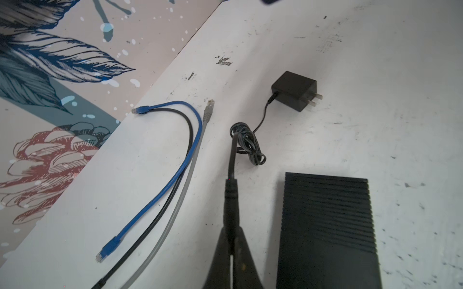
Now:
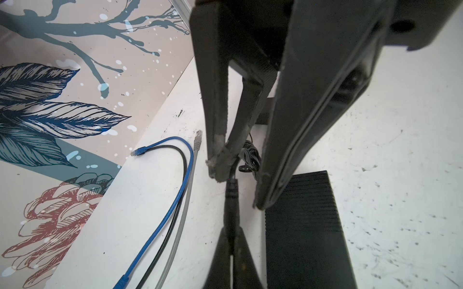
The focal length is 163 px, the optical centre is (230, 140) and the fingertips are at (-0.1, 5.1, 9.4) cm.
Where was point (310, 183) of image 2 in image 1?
[343, 190]
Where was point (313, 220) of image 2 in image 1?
[341, 232]
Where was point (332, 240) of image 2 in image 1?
[362, 259]
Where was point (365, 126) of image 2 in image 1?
[418, 134]
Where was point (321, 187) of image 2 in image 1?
[358, 198]
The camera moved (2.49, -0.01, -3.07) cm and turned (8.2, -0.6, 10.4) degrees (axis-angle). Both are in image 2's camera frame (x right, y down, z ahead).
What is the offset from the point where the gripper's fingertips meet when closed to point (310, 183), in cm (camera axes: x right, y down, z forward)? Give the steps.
In image 1: (343, 190)
Lens distortion: small
Without the rotation = (343, 190) rotated by (-8.2, 0.6, -10.4) degrees = (361, 194)
Disparity in x = 361 - 310 = 51 px
Pixels from centre = 361 - 230 = 131 px
Depth = (focal length * move right - pixels from centre * move ahead) / disparity = (163 * 2.49 - 131 * (-3.07)) / 51 = (405.87 - (-402.17)) / 51 = 808.04 / 51 = 15.8 cm
Right of the camera ~ 7.7 cm
Down from the camera ~ 3.9 cm
Offset = (right, down, depth) - fingertips = (7.7, 3.9, 15.8) - (-0.1, 5.1, 9.4) = (7.8, -1.2, 6.4) cm
Between the fingers? no
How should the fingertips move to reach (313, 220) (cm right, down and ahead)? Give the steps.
In image 1: (341, 232)
Lens distortion: small
Without the rotation = (341, 232) rotated by (-8.2, 0.6, -10.4) degrees = (372, 242)
Disparity in x = 372 - 313 = 59 px
Pixels from centre = 372 - 230 = 142 px
Depth = (focal length * move right - pixels from centre * move ahead) / disparity = (163 * 2.49 - 142 * (-3.07)) / 59 = (405.87 - (-435.94)) / 59 = 841.81 / 59 = 14.3 cm
Right of the camera ~ 7.3 cm
Down from the camera ~ 6.5 cm
Offset = (right, down, depth) - fingertips = (7.3, 6.5, 14.3) - (-0.1, 5.1, 9.4) = (7.4, 1.4, 4.9) cm
Between the fingers? no
